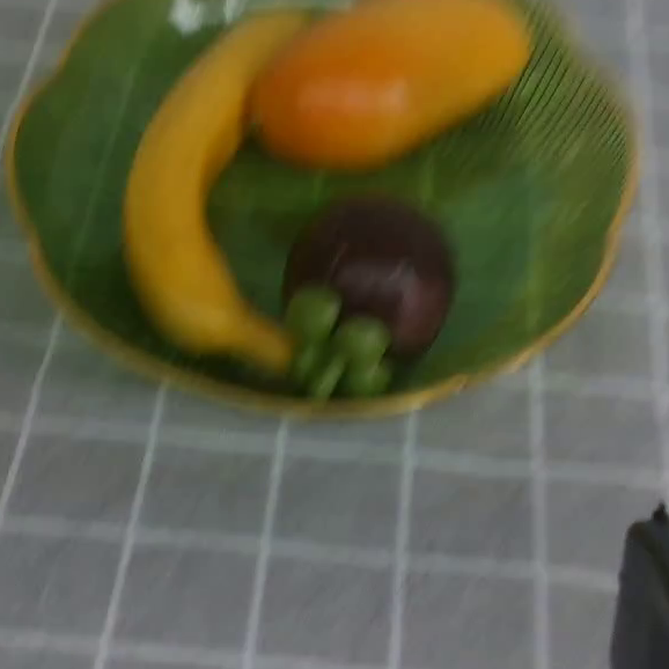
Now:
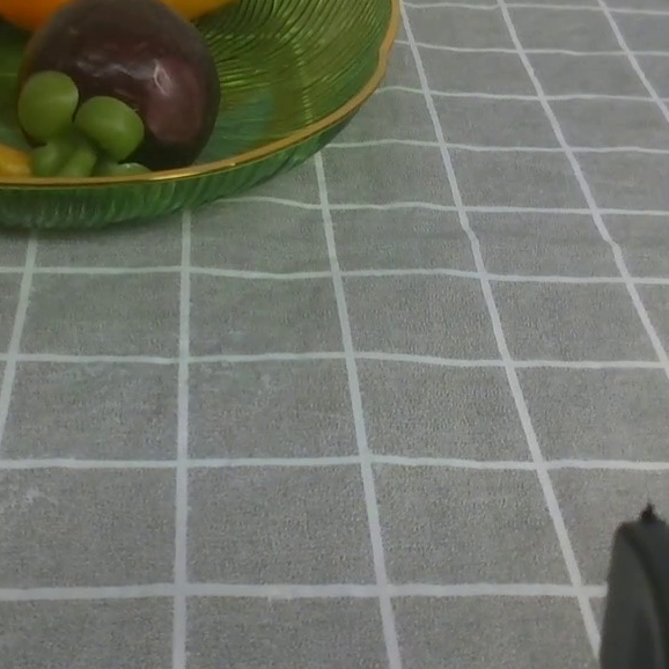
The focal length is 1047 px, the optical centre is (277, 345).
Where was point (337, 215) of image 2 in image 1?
[547, 396]
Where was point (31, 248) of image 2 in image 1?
[283, 427]
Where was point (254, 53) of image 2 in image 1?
[481, 189]
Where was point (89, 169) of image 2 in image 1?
[331, 368]
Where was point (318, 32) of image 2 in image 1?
[545, 190]
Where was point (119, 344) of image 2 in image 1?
[349, 539]
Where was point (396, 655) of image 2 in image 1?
out of view
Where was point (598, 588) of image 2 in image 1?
out of view
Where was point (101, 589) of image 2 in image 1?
out of view
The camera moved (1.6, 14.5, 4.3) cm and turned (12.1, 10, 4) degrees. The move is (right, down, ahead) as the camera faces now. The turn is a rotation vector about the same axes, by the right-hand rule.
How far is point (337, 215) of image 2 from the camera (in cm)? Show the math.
Match in image 1: (547, 396)
Lens distortion: small
Corrected for the turn = (547, 396) rotated by (-12.1, -10, -4) degrees = (374, 606)
Disparity in y = 606 - 215 = 391 px
Pixels from centre = 606 - 345 = 261 px
Depth = (focal length * move down - pixels from centre * move ahead) / disparity = (1047 * 14.5 - 261 * 4.3) / 391 = (15181.5 - 1122.3) / 391 = 14059.2 / 391 = 36.0 cm
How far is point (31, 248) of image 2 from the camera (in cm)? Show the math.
Match in image 1: (283, 427)
Lens distortion: small
Corrected for the turn = (283, 427) rotated by (-12.1, -10, -4) degrees = (109, 666)
Disparity in y = 666 - 248 = 418 px
Pixels from centre = 666 - 345 = 321 px
Depth = (focal length * move down - pixels from centre * move ahead) / disparity = (1047 * 14.5 - 321 * 4.3) / 418 = (15181.5 - 1380.3) / 418 = 13801.2 / 418 = 33.0 cm
